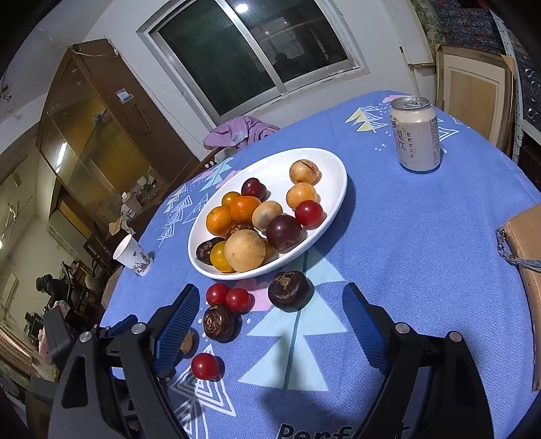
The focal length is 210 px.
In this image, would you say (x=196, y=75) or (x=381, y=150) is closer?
(x=381, y=150)

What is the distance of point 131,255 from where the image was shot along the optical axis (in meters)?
0.38

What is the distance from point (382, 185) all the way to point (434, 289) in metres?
0.15

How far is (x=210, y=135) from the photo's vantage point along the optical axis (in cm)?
111.5

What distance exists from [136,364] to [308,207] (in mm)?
209

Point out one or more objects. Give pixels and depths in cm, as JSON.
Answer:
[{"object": "red tomato", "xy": [308, 212], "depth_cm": 22.4}]

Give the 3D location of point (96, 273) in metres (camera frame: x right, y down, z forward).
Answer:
(-1.863, 0.459, 1.597)

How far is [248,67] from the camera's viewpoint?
1.09m

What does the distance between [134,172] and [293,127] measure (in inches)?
53.44

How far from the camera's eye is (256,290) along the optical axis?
23.0 cm

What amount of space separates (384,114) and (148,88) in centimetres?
153.2

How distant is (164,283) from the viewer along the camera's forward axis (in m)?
0.34

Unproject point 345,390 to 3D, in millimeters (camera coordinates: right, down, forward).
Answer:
(55, 121, 115)

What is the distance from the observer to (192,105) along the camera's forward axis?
1206mm

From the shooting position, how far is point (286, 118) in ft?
4.01

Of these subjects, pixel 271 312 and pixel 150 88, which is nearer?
pixel 271 312

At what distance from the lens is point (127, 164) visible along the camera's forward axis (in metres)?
1.22

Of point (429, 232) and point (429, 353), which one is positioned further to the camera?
point (429, 232)
